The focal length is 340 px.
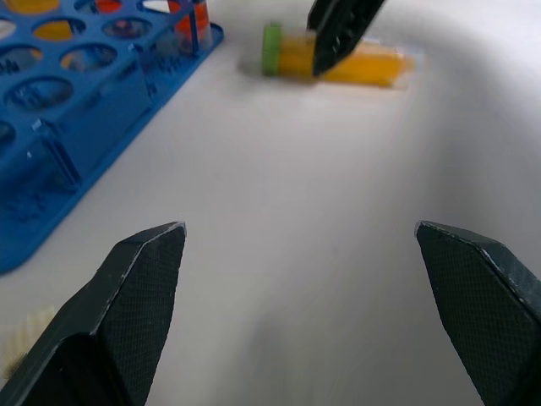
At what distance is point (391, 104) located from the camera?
0.236m

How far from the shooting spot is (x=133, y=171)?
0.616 ft

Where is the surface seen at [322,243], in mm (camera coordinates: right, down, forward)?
(25, 19, 164)

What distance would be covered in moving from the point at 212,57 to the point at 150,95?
0.230 ft

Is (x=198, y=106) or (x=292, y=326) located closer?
(x=292, y=326)

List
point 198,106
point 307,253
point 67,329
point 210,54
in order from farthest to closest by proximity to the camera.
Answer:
point 210,54 → point 198,106 → point 307,253 → point 67,329

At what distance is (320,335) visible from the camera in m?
0.135

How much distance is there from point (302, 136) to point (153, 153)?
0.091 m

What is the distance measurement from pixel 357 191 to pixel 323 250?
4.5cm

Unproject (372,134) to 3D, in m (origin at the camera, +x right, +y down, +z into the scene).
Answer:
(0.066, -0.045, 0.216)

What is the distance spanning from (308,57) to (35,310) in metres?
0.216

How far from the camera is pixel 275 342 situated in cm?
13.3

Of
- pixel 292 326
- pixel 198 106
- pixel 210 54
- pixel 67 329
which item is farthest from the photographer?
pixel 210 54

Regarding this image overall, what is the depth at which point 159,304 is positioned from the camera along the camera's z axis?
0.078m

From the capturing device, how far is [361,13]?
0.661 ft

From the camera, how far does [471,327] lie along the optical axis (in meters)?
0.074

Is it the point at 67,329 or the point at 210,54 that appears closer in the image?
the point at 67,329

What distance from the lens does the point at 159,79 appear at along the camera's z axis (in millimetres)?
231

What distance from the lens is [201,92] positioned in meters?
0.236

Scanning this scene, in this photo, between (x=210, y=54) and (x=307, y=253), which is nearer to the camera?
(x=307, y=253)

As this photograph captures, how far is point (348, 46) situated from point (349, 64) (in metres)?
0.019

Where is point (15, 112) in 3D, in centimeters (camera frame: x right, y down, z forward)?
(-11.4, -4.1, 14.7)

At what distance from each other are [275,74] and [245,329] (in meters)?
0.188
